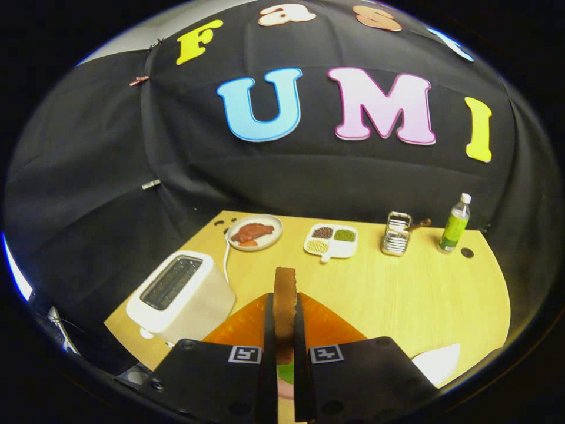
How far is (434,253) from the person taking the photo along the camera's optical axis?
0.43 metres

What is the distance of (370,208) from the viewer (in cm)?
65.6

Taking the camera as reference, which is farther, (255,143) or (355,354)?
(255,143)

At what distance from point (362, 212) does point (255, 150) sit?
479mm

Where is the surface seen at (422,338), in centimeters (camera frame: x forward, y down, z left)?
(21.7, 28.5, -27.8)

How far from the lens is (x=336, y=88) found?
0.47m

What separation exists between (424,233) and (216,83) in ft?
3.31

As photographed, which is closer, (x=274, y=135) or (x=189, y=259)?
(x=189, y=259)

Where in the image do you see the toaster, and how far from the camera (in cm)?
[181, 297], 24.3 cm

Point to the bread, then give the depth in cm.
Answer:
[285, 294], 11.2 cm

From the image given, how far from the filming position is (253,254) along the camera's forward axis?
0.56m

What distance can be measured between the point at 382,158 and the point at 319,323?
0.61m

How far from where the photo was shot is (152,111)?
28.20 inches

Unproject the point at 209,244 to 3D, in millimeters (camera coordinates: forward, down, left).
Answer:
(629, 128, 253)

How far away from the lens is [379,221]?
2.193 feet

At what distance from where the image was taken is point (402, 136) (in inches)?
18.86

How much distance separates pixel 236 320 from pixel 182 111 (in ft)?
3.11

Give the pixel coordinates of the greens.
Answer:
(286,372)

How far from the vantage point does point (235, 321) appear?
0.09 m

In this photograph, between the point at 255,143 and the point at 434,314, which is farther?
the point at 255,143
